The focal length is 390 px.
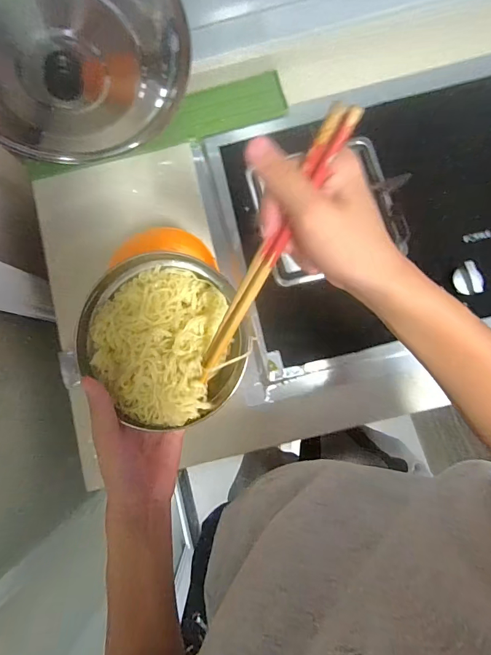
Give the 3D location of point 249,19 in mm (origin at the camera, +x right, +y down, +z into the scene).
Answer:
(3, -488, 580)

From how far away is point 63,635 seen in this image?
0.505 m

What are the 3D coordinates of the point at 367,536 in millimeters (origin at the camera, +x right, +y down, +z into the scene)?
(99, 173, 353)

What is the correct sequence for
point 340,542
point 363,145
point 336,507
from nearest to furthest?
1. point 340,542
2. point 336,507
3. point 363,145

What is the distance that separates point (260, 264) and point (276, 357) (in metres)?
0.338

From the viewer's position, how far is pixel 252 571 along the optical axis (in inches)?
13.61

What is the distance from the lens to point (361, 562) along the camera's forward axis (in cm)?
32.7

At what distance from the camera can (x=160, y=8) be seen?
18.60 inches

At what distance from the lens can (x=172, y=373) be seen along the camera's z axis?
0.315 m

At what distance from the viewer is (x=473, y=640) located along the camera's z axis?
0.233 metres

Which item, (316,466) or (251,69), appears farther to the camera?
(251,69)

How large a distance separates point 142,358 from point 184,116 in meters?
0.510

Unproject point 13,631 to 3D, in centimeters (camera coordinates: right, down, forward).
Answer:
(-27.1, 34.7, 45.6)

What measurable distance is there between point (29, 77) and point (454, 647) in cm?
65.7

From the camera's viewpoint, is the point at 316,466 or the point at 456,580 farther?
the point at 316,466

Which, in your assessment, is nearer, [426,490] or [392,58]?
[426,490]

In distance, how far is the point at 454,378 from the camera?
295 mm

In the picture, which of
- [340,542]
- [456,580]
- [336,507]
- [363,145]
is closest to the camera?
[456,580]

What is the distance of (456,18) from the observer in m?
0.622

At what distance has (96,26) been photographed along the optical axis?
0.460 m

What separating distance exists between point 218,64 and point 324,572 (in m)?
0.696

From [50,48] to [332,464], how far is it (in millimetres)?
611

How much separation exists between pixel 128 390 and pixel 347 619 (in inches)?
8.63
